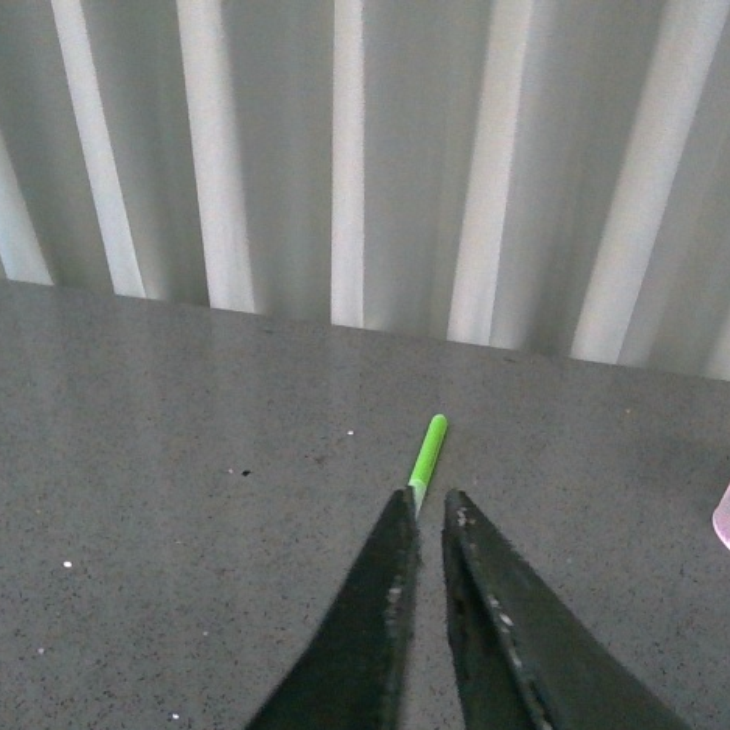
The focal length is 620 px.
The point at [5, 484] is 0.00m above the tabletop.
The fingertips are 0.27m off the tabletop.
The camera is 0.34m above the tabletop.
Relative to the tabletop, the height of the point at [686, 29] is 0.33m.
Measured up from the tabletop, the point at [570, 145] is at 0.23m.
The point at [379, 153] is 0.21m above the tabletop.
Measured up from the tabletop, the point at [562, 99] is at 0.27m.
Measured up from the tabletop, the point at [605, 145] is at 0.23m.
